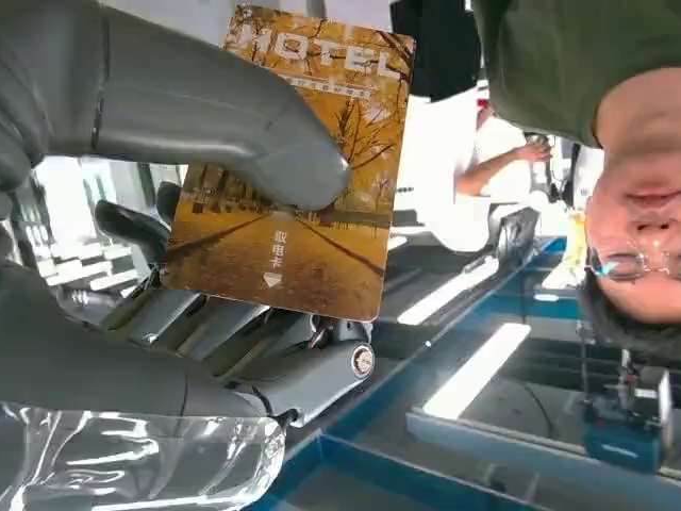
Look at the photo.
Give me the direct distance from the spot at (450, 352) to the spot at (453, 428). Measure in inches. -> ~54.8 inches
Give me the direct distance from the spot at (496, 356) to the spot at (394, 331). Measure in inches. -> ~49.7 inches
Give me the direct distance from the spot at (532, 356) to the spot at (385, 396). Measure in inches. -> ~56.7 inches
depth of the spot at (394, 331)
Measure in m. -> ~4.488 metres
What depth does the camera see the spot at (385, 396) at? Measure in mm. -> ~3044 millimetres
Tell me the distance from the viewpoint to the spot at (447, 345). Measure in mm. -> ~3786 millimetres
